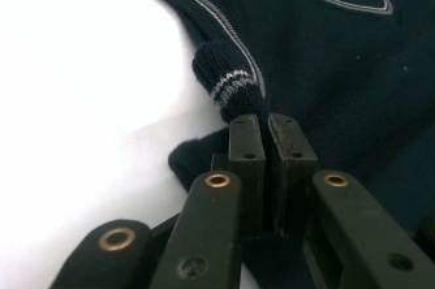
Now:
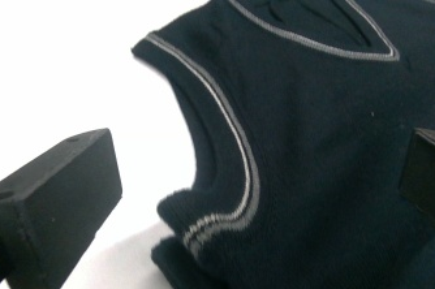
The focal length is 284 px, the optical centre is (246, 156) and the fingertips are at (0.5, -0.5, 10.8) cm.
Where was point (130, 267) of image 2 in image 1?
[151, 151]
